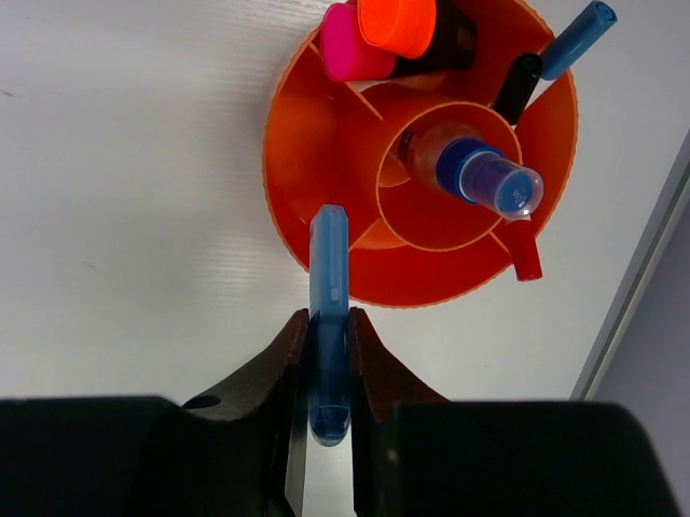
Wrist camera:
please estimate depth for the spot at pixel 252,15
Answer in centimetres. 23.5
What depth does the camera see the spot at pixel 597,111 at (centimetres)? 30.8
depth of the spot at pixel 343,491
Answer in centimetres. 44.1
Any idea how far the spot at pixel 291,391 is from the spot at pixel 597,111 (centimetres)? 32.7
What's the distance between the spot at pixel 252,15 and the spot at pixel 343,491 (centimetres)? 43.3
